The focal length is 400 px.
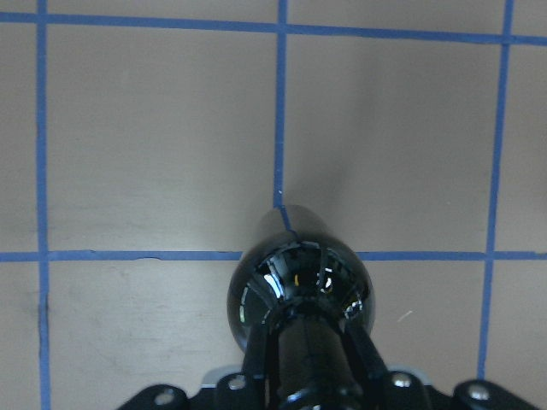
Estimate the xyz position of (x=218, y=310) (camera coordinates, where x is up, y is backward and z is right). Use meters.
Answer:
(-0.115, -0.426, -0.064)

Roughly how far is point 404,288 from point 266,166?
0.669ft

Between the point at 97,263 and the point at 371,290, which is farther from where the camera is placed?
the point at 97,263

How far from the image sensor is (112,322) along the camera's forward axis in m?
0.419

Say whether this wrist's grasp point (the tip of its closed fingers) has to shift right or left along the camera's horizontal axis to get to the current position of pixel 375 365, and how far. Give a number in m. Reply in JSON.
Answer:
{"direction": "right", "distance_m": 0.019}

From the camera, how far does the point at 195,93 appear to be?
408 millimetres

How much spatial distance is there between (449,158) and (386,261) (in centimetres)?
13.2

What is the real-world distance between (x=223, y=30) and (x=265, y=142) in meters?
0.121

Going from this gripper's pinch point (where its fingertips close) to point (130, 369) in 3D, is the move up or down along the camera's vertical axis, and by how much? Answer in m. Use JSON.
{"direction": "down", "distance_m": 0.119}

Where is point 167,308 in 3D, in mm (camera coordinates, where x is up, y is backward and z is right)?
(-112, -422, -117)

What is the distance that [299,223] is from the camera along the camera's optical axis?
0.231 meters

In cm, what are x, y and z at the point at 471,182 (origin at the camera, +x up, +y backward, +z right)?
(2.4, -43.6, 21.4)

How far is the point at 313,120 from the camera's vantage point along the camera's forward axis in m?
0.418

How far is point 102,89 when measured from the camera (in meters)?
0.401

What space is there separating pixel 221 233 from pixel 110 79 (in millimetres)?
194

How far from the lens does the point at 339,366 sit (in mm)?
120

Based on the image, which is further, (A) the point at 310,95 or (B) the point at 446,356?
(B) the point at 446,356

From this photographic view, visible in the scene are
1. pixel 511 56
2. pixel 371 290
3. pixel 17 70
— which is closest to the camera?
pixel 371 290

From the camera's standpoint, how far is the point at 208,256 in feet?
1.380

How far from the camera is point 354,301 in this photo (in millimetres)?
180

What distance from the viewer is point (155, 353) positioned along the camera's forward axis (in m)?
0.425

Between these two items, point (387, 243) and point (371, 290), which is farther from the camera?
point (387, 243)

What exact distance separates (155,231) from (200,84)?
0.521 feet

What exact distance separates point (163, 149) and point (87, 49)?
12.4cm

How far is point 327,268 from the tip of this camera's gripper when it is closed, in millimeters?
36

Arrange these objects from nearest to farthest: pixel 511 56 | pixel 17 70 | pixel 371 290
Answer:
pixel 371 290 < pixel 17 70 < pixel 511 56

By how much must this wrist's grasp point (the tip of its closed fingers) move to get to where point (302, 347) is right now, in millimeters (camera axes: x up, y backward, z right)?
(12, 32, -3)
